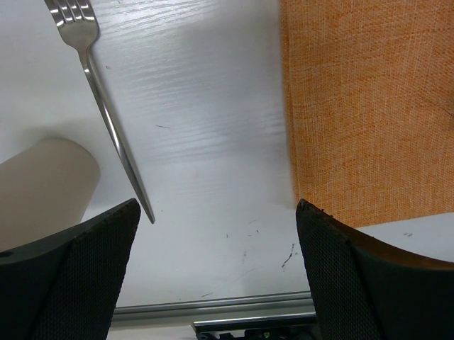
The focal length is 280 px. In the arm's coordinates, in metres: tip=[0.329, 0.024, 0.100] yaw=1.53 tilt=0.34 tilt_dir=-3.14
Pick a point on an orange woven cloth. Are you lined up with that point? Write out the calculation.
Orange woven cloth: pixel (367, 64)
Where the gripper would land: (222, 135)
Gap right in the picture ≈ 0.097 m
Gap up in the picture ≈ 0.059 m
Picture right, in the arm's axes = (cos(yaw), sin(yaw)) = (cos(1.53), sin(1.53)) = (0.041, 0.999)
Picture up, in the arm's axes = (-sin(yaw), cos(yaw)) = (-0.999, 0.041)
Move = gap right * picture right + gap up * picture up = 0.097 * (0.041, 0.999) + 0.059 * (-0.999, 0.041) = (-0.055, 0.099) m
Target = tip + move = (0.329, 0.024) + (-0.055, 0.099) = (0.274, 0.123) m
Length of the move = sqrt((-0.055)^2 + 0.099^2) = 0.113 m
Lined up (within 0.02 m)? 0.113 >= 0.02, so no
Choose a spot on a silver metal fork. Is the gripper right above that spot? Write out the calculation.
Silver metal fork: pixel (73, 15)
Where the gripper would land: (222, 135)
Gap right in the picture ≈ -0.095 m
Gap up in the picture ≈ 0.086 m
Picture right, in the arm's axes = (cos(yaw), sin(yaw)) = (cos(1.53), sin(1.53)) = (0.041, 0.999)
Picture up, in the arm's axes = (-sin(yaw), cos(yaw)) = (-0.999, 0.041)
Move = gap right * picture right + gap up * picture up = -0.095 * (0.041, 0.999) + 0.086 * (-0.999, 0.041) = (-0.090, -0.091) m
Target = tip + move = (0.329, 0.024) + (-0.090, -0.091) = (0.239, -0.067) m
Length of the move = sqrt((-0.090)^2 + (-0.091)^2) = 0.128 m
Lined up (within 0.02 m)? 0.128 >= 0.02, so no
